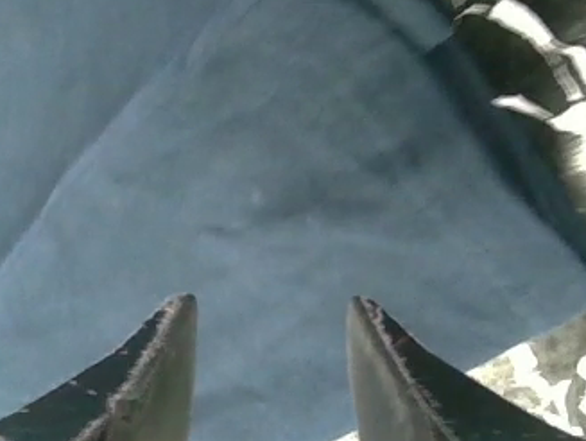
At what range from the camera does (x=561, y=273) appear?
0.204 meters

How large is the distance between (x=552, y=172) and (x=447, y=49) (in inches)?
1.79

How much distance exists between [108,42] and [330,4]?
78mm

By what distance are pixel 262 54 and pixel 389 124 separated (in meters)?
0.045

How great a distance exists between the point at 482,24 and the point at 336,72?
0.143 feet

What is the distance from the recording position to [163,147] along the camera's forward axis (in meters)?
0.236

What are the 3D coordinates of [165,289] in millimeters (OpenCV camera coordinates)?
(-46, 25, 253)

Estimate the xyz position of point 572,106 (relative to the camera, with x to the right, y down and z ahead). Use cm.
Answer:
(7.6, -3.1, 19.1)

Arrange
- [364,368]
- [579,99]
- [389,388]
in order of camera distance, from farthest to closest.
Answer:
[579,99] > [364,368] > [389,388]

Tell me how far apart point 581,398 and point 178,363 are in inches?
5.75

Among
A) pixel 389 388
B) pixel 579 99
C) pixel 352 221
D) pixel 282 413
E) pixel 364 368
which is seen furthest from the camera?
pixel 282 413

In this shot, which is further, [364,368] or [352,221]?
[352,221]

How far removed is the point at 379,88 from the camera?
20.6 centimetres

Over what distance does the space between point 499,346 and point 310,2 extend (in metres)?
0.119

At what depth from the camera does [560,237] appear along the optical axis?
201mm

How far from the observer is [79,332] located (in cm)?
27.2

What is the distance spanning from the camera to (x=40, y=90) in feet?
0.807

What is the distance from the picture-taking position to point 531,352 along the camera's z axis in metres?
0.214

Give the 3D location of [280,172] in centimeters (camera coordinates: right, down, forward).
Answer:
(-0.4, -1.5, 22.5)

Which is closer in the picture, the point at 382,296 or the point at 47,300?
the point at 382,296

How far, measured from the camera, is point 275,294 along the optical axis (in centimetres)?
23.8

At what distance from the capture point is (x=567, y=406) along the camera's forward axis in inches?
8.49

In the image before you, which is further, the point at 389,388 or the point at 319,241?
the point at 319,241
